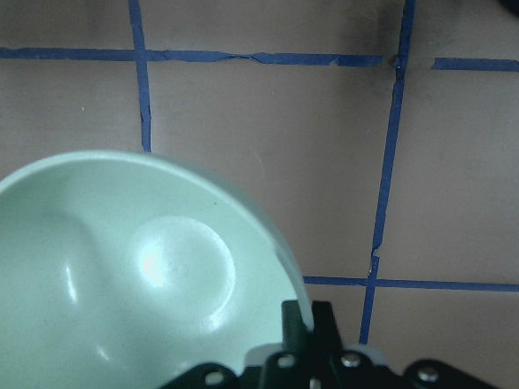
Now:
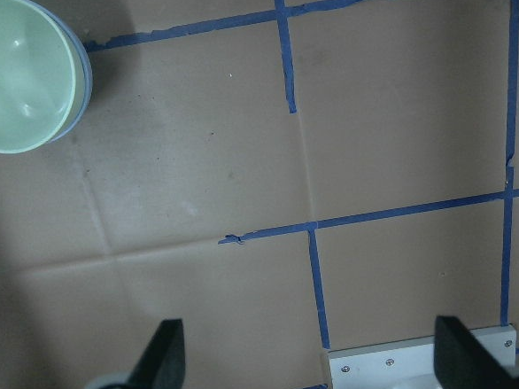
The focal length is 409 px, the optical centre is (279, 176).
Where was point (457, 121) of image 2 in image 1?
[323, 202]
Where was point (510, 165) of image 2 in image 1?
[376, 255]
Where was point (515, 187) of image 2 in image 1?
[378, 277]
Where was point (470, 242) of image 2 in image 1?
hidden
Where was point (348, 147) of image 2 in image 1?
hidden
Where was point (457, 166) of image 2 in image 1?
[319, 245]
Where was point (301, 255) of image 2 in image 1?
hidden
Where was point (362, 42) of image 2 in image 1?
[227, 103]
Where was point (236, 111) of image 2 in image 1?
[87, 146]
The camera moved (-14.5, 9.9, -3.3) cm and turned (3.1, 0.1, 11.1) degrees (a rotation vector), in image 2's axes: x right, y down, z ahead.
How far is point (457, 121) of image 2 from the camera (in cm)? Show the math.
Match in image 1: (323, 202)
Lens distortion: small
Without the rotation = (323, 202) rotated by (-3.1, -0.1, -11.1) degrees = (329, 215)
Shift in x = 329 − 457 = -128 px
Pixels from centre = 329 − 279 = 50 px
Depth = (focal length × move right − pixels from centre × move ahead) / shift = (409 × (-14.5) − 50 × (-3.3)) / (-128) = (-5930.5 − (-165)) / (-128) = -5765.5 / (-128) = 45.0 cm
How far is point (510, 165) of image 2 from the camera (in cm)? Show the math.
Match in image 1: (376, 255)
Lens distortion: small
Without the rotation = (376, 255) rotated by (-3.1, -0.1, -11.1) degrees = (392, 258)
Shift in x = 392 − 510 = -118 px
Pixels from centre = 392 − 279 = 113 px
Depth = (focal length × move right − pixels from centre × move ahead) / shift = (409 × (-14.5) − 113 × (-3.3)) / (-118) = (-5930.5 − (-372.9)) / (-118) = -5557.6 / (-118) = 47.1 cm
